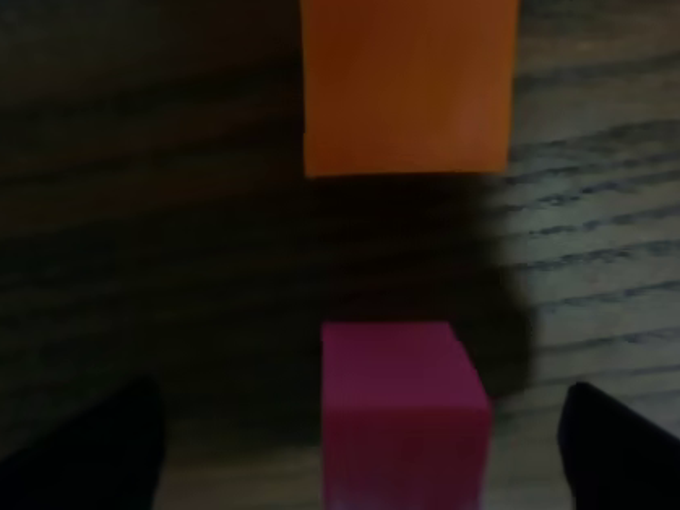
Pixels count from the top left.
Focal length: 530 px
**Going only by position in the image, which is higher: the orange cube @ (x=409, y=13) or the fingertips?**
the orange cube @ (x=409, y=13)

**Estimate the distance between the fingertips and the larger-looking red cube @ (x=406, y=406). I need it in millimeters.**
21

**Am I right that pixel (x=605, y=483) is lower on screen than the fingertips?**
yes

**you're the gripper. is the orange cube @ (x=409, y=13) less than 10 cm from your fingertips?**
yes

